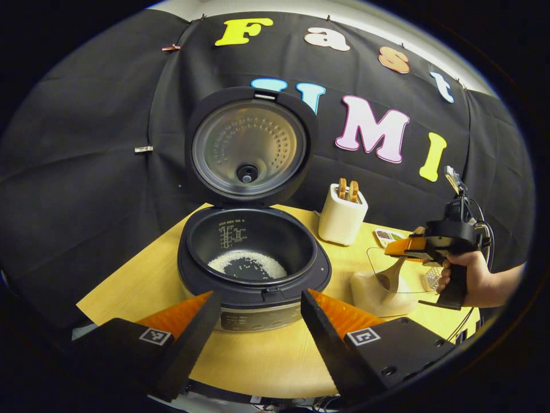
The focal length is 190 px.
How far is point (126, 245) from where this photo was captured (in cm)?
66.8

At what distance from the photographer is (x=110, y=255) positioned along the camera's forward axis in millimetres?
554

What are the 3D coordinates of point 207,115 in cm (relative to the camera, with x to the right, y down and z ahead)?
(-10.1, -16.0, 23.6)

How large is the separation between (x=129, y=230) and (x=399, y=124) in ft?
4.779

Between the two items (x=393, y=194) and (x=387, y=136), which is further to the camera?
(x=393, y=194)

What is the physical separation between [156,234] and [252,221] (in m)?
0.797

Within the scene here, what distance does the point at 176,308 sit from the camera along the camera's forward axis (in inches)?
3.70

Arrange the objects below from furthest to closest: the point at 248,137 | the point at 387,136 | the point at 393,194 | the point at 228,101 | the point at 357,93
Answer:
the point at 393,194 > the point at 387,136 > the point at 357,93 > the point at 248,137 > the point at 228,101

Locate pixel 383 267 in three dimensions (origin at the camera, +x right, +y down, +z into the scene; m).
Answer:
(0.334, 0.207, 0.458)

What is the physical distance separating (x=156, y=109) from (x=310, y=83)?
76.9 centimetres

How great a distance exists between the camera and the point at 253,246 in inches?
15.88

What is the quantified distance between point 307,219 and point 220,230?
440 millimetres

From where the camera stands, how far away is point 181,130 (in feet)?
2.431

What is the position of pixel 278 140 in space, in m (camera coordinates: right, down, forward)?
(0.008, -0.137, 0.314)

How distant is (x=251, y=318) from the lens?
0.606 feet

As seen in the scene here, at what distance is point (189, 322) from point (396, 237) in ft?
2.713

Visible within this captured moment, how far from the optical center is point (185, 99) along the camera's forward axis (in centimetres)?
68.7

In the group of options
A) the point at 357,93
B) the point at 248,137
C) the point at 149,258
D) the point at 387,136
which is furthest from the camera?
the point at 387,136

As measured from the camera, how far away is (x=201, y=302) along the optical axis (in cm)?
10.9

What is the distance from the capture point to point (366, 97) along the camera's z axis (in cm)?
63.6

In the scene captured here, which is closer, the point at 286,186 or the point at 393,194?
the point at 286,186

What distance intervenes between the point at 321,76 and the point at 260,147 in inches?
26.76

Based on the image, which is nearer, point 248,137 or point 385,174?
point 248,137
